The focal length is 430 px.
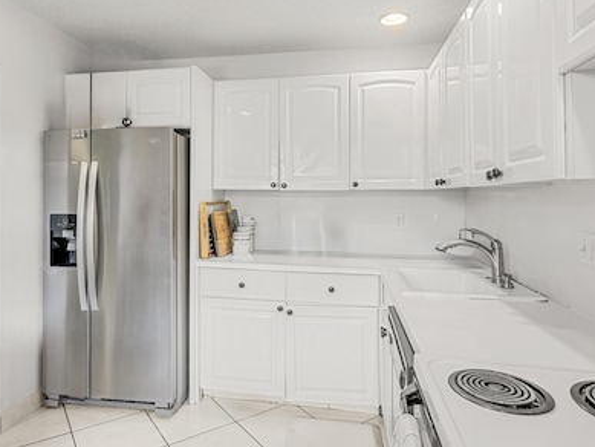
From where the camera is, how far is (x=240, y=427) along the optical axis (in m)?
2.56

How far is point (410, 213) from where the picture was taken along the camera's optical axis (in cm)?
320

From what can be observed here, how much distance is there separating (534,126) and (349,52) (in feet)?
7.32

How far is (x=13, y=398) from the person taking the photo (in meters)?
2.49

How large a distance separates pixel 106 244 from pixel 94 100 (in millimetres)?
1020

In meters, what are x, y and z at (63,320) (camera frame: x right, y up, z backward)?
(-1.47, -0.60, -2.65)

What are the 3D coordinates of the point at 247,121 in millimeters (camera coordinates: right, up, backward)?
(-364, 727, -3015)

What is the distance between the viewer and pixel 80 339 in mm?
2656

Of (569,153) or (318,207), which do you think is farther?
(318,207)

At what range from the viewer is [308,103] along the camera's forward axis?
2958 millimetres

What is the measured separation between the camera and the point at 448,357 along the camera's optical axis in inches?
49.3

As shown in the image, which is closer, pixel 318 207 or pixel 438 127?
pixel 438 127

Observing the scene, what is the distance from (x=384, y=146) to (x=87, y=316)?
2.20 m

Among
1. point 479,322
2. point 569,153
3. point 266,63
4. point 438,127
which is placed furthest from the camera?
point 266,63

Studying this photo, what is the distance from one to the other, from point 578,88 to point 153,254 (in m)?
2.23

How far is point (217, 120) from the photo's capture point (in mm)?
3045

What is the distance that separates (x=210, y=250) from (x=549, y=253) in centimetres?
196

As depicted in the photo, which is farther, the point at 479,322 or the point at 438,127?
the point at 438,127

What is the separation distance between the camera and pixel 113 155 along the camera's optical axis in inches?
101

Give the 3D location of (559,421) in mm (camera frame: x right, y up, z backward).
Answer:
(510, -386, -909)

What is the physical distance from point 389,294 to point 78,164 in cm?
198

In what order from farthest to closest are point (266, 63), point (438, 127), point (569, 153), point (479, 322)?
1. point (266, 63)
2. point (438, 127)
3. point (479, 322)
4. point (569, 153)

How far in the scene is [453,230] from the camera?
124 inches
